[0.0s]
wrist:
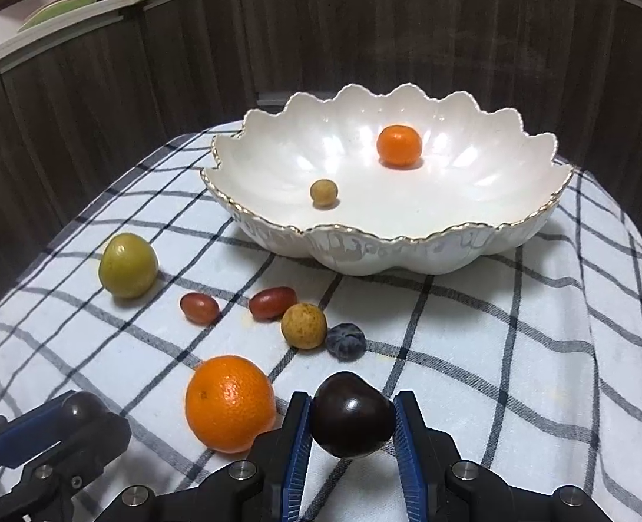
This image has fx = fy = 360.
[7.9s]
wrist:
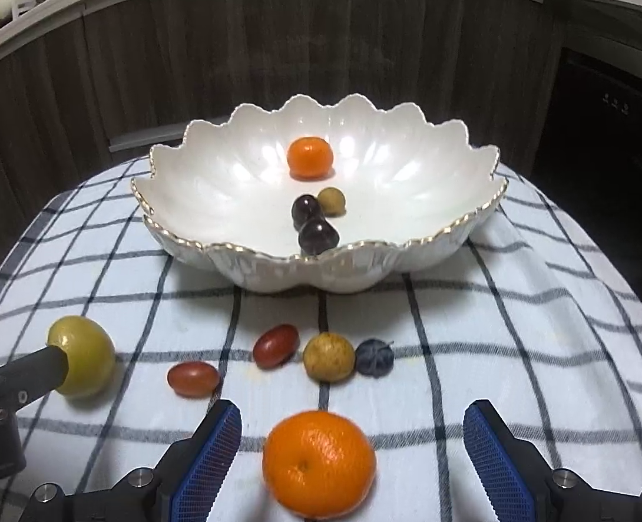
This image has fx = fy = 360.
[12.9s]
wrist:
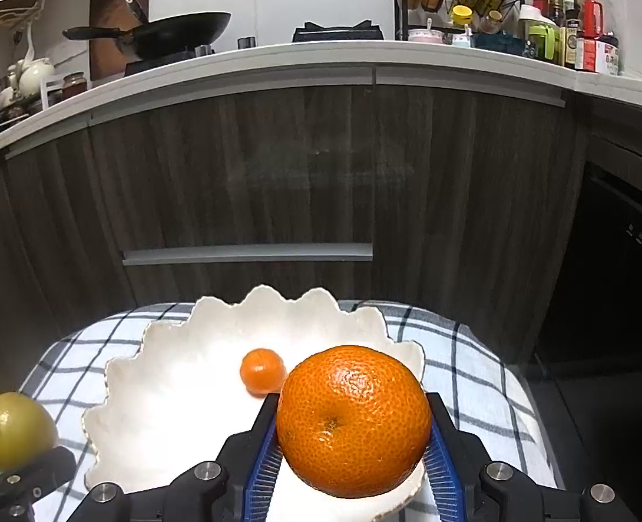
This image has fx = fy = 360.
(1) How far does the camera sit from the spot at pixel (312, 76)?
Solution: I'd estimate 56.7cm.
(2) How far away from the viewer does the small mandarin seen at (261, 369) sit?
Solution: Looks like 31.5cm.
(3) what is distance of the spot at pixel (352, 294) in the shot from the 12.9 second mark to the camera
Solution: 77.0cm.
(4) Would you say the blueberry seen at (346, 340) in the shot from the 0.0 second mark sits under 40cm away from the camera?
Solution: yes
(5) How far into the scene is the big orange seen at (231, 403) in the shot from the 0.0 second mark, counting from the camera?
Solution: Maybe 14.3cm.
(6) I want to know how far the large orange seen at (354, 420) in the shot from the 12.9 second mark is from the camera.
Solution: Depth: 8.5cm.
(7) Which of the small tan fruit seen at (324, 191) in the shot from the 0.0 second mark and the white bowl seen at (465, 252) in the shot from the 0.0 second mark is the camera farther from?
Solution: The small tan fruit is farther.
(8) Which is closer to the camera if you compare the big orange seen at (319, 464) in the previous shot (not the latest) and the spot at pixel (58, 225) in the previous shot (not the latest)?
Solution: The big orange seen at (319, 464) in the previous shot (not the latest) is nearer the lens.
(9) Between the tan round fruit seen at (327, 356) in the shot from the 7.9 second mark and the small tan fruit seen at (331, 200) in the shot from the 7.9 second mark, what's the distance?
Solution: I'd say 14.6cm.
